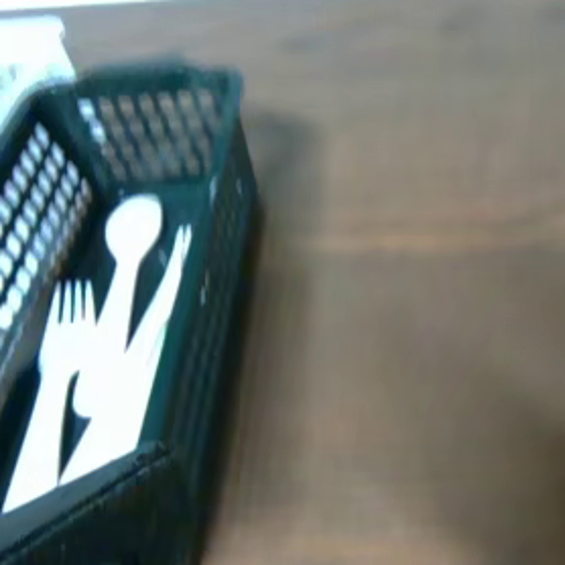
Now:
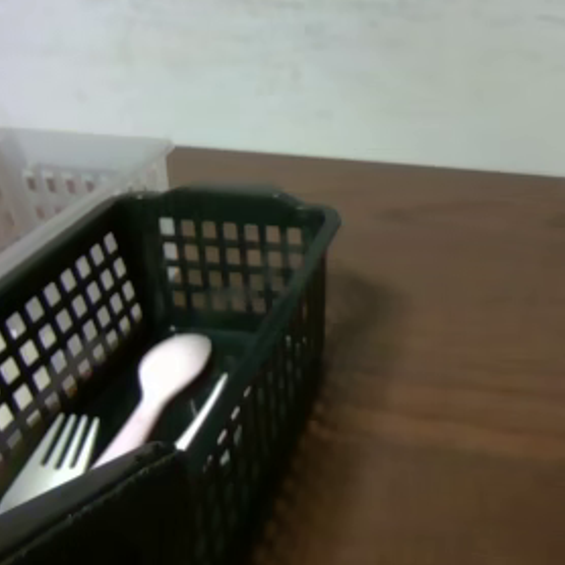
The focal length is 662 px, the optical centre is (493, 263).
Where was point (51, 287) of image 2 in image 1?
[9, 185]
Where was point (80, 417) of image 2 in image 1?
[74, 281]
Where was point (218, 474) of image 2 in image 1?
[201, 313]
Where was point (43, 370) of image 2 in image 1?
[30, 255]
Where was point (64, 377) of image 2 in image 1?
[47, 255]
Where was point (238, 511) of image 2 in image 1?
[225, 331]
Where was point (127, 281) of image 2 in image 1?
[68, 162]
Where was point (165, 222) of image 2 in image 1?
[84, 103]
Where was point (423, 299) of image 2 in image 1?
[335, 127]
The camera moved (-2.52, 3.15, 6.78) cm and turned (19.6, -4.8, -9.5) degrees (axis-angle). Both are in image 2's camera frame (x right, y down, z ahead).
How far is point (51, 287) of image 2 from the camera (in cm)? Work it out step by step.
Match in image 1: (9, 185)
Lens distortion: too large to triangulate
Estimated depth ≈ 30.8 cm
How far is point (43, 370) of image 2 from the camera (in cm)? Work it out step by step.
Match in image 1: (30, 255)
Lens distortion: too large to triangulate
Estimated depth ≈ 29.9 cm
